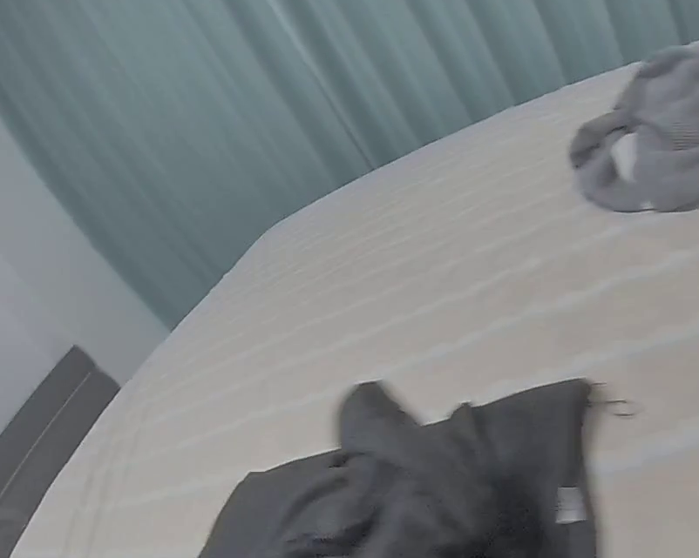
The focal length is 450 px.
Between the point at (695, 144) and the point at (556, 85), the one more in the foreground is the point at (695, 144).
Measured point to point, the point at (695, 144) and the point at (556, 85) are 1.305 metres apart.
Between the point at (542, 241) and the point at (301, 283), the one that lies farther from the camera is the point at (301, 283).
